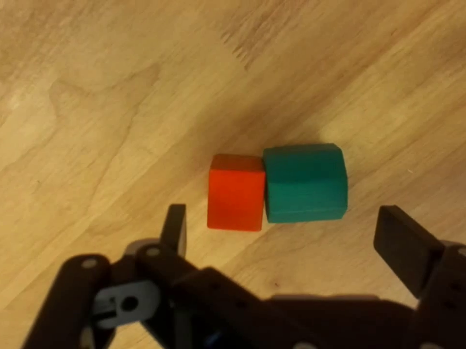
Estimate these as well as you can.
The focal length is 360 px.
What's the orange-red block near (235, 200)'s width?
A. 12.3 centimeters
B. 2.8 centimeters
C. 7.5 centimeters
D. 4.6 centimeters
B. 2.8 centimeters
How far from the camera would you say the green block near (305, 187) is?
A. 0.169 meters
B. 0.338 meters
A. 0.169 meters
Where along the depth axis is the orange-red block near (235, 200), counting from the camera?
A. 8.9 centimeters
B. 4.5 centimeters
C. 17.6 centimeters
C. 17.6 centimeters
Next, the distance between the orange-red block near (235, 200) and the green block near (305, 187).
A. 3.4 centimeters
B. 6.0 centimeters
A. 3.4 centimeters
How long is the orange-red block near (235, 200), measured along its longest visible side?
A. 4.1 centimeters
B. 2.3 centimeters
A. 4.1 centimeters
